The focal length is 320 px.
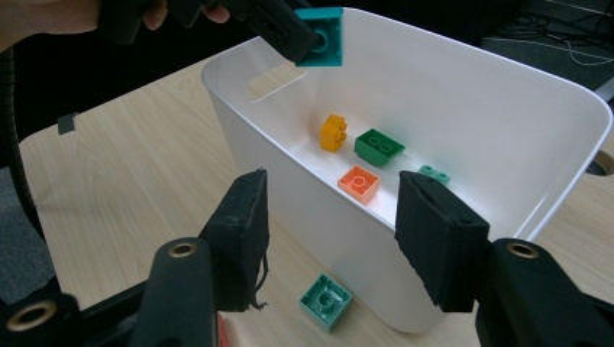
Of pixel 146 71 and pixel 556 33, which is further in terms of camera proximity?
pixel 556 33

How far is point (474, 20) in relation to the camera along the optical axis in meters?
1.559

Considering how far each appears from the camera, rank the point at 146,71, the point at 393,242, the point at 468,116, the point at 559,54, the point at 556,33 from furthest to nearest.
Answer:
the point at 556,33, the point at 559,54, the point at 146,71, the point at 468,116, the point at 393,242

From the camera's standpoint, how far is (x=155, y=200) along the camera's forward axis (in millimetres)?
361

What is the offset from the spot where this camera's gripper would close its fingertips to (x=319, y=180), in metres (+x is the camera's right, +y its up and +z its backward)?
(-0.002, 0.003, -0.063)

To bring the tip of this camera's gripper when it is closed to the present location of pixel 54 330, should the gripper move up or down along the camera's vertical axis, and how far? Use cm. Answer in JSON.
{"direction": "down", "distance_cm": 1.9}

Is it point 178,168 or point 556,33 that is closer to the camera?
point 178,168

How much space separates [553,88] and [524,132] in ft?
0.130

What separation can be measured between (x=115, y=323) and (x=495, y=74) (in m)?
0.287

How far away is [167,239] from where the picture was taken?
32.6 cm

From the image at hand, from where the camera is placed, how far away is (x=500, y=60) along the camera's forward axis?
9.47 inches

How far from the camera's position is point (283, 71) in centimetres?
52.2

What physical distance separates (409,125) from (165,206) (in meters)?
0.286

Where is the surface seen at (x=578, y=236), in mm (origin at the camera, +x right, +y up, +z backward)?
(259, -61, -297)

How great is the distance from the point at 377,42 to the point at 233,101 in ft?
0.511

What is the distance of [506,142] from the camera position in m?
0.268

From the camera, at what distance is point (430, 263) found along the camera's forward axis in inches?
3.05

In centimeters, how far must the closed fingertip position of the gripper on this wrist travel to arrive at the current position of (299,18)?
11.9

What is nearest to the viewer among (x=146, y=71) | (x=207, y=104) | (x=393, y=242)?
(x=393, y=242)

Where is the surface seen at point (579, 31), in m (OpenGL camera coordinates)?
(1.556, 0.809, -1.780)

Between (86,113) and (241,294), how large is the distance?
53.5 centimetres

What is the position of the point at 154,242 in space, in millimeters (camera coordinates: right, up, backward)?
(-157, -72, -324)

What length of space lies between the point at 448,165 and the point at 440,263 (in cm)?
28.3

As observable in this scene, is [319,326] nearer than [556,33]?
Yes

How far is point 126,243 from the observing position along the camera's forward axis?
325 millimetres

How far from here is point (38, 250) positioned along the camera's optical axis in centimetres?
103.7

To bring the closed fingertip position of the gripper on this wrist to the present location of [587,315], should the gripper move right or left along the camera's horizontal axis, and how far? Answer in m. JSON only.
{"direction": "right", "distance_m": 0.036}
